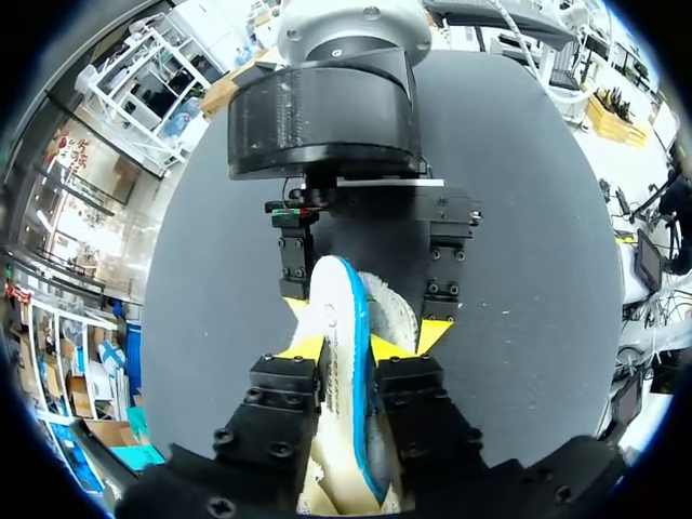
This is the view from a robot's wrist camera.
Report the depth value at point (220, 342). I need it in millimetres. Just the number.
212

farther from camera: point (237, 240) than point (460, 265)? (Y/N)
Y

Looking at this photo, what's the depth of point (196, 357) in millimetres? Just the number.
218

